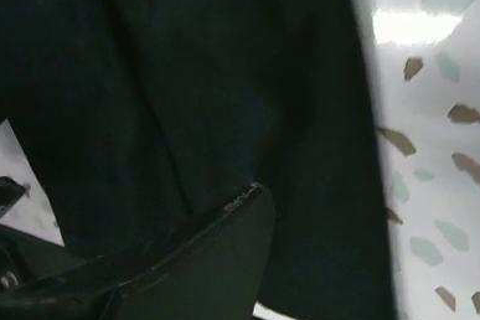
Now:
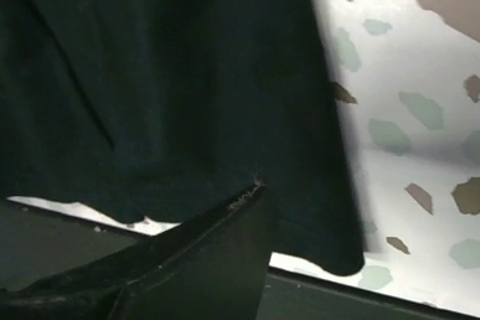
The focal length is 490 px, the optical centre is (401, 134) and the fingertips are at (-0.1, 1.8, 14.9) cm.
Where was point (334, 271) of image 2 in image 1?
out of view
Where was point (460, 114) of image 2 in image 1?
out of view
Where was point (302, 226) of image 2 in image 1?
[347, 311]
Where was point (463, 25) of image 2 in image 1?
out of view
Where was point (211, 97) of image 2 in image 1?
[289, 207]
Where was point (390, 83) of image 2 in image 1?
[429, 213]
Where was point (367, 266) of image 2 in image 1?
out of view
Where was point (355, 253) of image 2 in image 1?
out of view
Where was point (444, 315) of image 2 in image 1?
out of view
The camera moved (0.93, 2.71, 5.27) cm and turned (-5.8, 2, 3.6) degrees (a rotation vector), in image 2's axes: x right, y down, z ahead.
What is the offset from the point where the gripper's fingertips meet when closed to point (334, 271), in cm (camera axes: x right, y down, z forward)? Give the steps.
In image 1: out of view, so can't triangulate
Depth ~ 19.6 cm
Right of the camera = (x - centre x) * depth / focal length = (334 - 401) * 19.6 / 490 = -2.7 cm
Down from the camera = (y - centre y) * depth / focal length = (271 - 134) * 19.6 / 490 = 5.5 cm
Offset = (right, down, depth) - fingertips = (-2.7, 5.5, 19.6) - (-0.1, 1.8, 14.9) = (-2.6, 3.7, 4.7) cm
Is that point where the fingertips would close? no
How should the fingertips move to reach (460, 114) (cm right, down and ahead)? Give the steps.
In image 1: out of view, so can't triangulate
Depth ~ 14.5 cm
Right of the camera = (x - centre x) * depth / focal length = (460 - 401) * 14.5 / 490 = 1.7 cm
Down from the camera = (y - centre y) * depth / focal length = (114 - 134) * 14.5 / 490 = -0.6 cm
Offset = (right, down, depth) - fingertips = (1.7, -0.6, 14.5) - (-0.1, 1.8, 14.9) = (1.8, -2.4, -0.4) cm
Is that point where the fingertips would close? no
